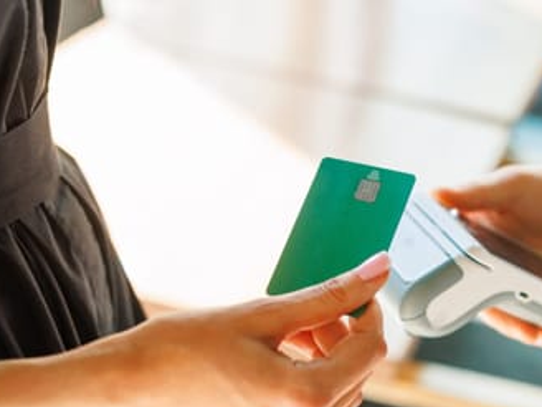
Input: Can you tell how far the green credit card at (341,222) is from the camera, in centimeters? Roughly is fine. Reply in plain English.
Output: In camera coordinates, the green credit card at (341,222) has a depth of 72 centimeters.
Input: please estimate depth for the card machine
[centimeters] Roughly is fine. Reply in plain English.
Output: The camera is separated from the card machine by 80 centimeters.
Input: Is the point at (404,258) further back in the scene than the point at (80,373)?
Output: Yes
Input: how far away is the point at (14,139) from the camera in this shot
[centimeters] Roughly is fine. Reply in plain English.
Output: The point at (14,139) appears at a camera distance of 72 centimeters.
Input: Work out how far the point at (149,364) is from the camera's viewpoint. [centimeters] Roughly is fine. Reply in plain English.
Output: From the lens, the point at (149,364) is about 67 centimeters away.
